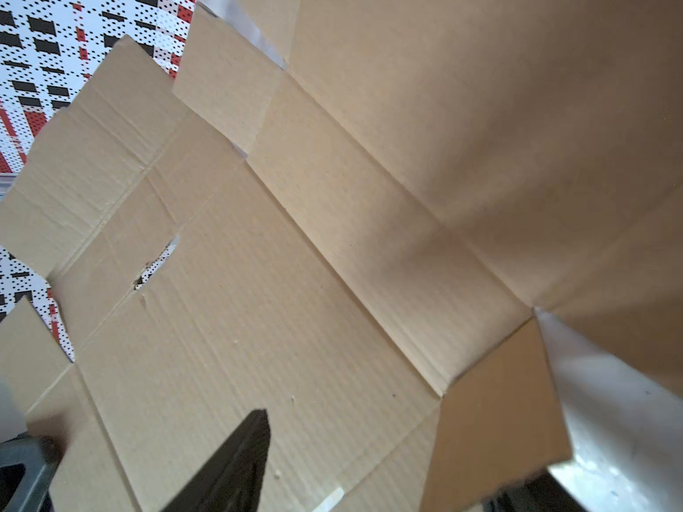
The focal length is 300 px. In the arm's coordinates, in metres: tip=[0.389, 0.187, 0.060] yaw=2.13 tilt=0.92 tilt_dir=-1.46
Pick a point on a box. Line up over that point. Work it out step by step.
Box: at (495, 159)
Where the gripper would land: (446, 380)
Gap right in the image ≈ 0.018 m
Gap up in the image ≈ 0.081 m
Image right, in the arm's axes = (cos(yaw), sin(yaw)) = (cos(2.13), sin(2.13)) = (-0.531, 0.848)
Image up, in the arm's axes = (-sin(yaw), cos(yaw)) = (-0.848, -0.531)
Move = gap right · image right + gap up · image up = 0.018 · (-0.531, 0.848) + 0.081 · (-0.848, -0.531) = (-0.078, -0.028) m
New position = tip + move = (0.389, 0.187) + (-0.078, -0.028) = (0.311, 0.159) m
Length of the move = √((-0.078)² + (-0.028)²) = 0.083 m
Already lined up (within 0.02 m)? 0.083 ≥ 0.02, so no
